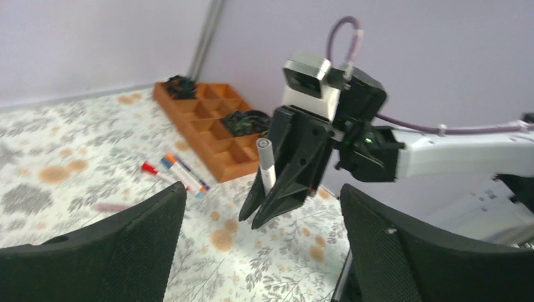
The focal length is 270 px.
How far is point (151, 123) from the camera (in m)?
0.677
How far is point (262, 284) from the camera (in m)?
0.487
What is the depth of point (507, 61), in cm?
58.1
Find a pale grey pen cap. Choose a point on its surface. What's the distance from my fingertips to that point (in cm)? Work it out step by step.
Where the fingertips would meet: at (264, 188), depth ≈ 14.9 cm
Pale grey pen cap: at (264, 144), depth ≈ 23.9 cm
Forward = object depth - fingertip depth = 23.9 - 14.9 = 9.0 cm
Right of the fingertips ≈ -0.2 cm
Down from the fingertips ≈ -2.7 cm
Straight-line distance = sqrt(forward^2 + right^2 + down^2) = sqrt(9.0^2 + (-0.2)^2 + (-2.7)^2) = 9.4 cm
